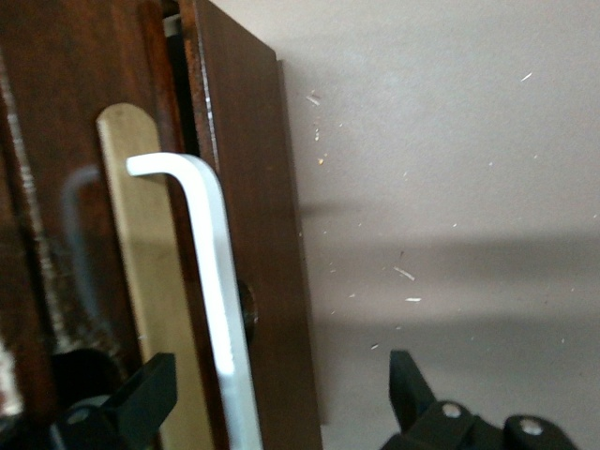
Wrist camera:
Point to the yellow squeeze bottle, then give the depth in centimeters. Yellow squeeze bottle not visible.
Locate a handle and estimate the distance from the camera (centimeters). (217,300), 13 centimetres
